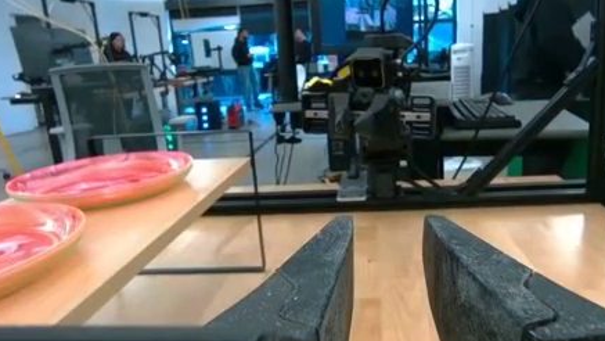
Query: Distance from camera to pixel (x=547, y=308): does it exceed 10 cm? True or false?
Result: False.
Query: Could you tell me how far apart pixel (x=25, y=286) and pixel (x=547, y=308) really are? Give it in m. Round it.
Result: Roughly 0.27 m.
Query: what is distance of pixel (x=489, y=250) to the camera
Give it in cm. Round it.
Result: It's 8 cm away.
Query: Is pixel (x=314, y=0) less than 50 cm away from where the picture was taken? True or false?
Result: False.
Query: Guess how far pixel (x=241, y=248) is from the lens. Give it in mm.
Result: I'd estimate 667 mm.
